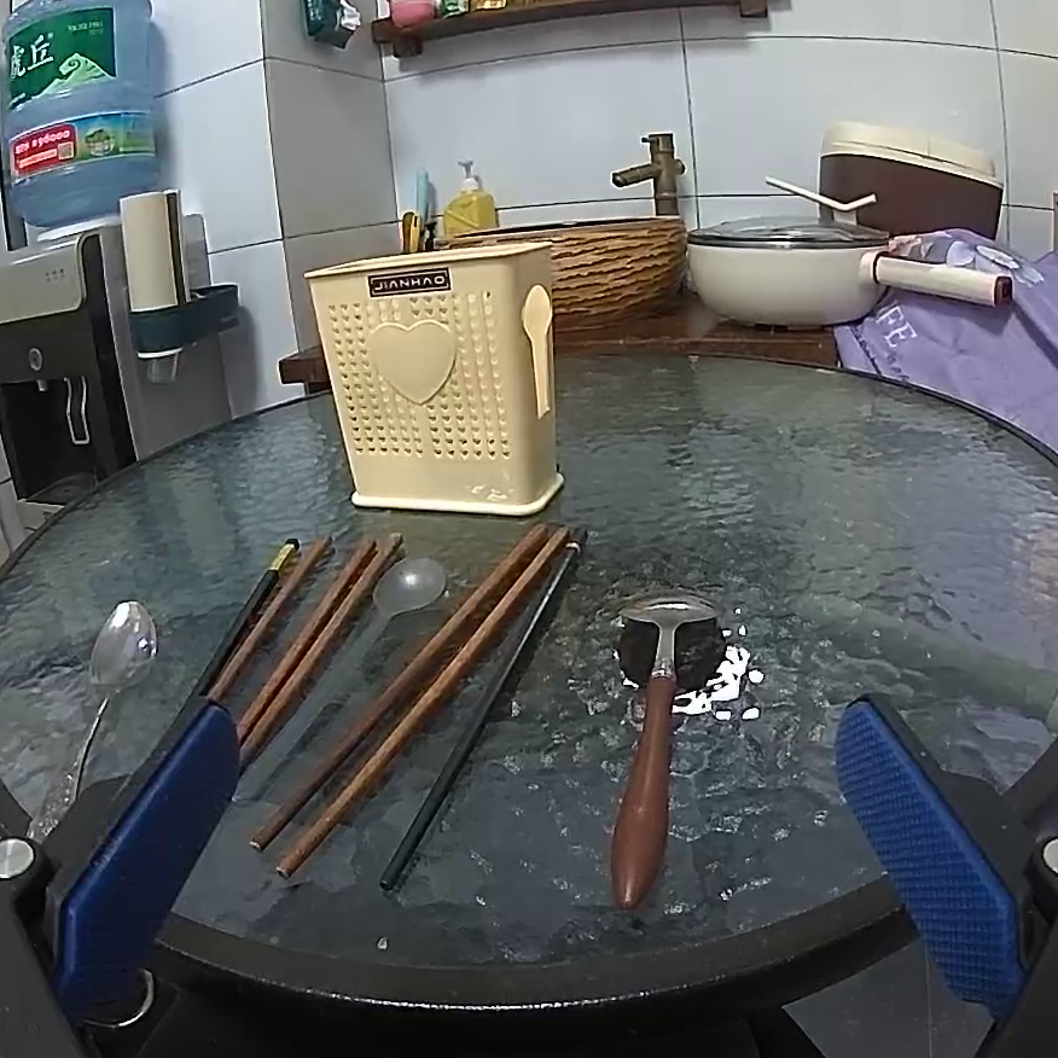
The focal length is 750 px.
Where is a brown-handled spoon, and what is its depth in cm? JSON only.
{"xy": [638, 847], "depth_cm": 19.2}
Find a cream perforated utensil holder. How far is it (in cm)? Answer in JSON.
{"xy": [436, 339], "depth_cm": 41.9}
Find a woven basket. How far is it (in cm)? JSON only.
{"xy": [617, 269], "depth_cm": 96.9}
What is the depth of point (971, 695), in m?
0.246
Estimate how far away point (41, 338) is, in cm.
92.3
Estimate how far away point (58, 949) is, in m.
0.056
